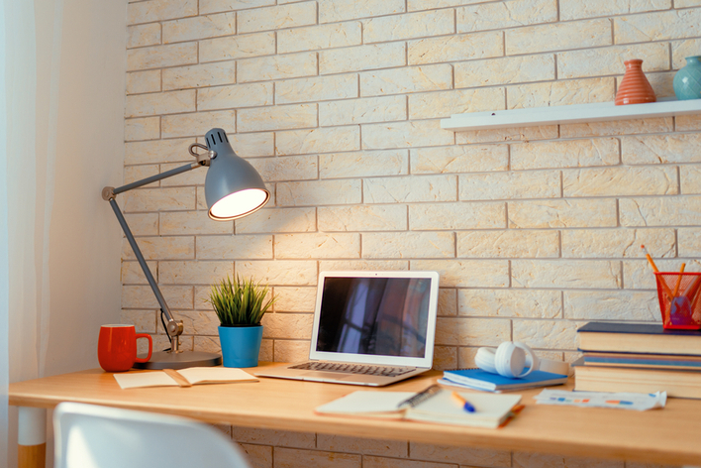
<question>Which is farther from the spot the photo was taken from, the silver laptop or the paper with chart?</question>
<answer>silver laptop</answer>
<question>Tell me if the notepad on desk near <426, 409> is farther away than the gray desk lamp. Yes or no?</question>
<answer>No</answer>
<question>Checking: how far is the blue notebook near <502, 381> from my camera right now in m?</question>
<answer>1.78</answer>
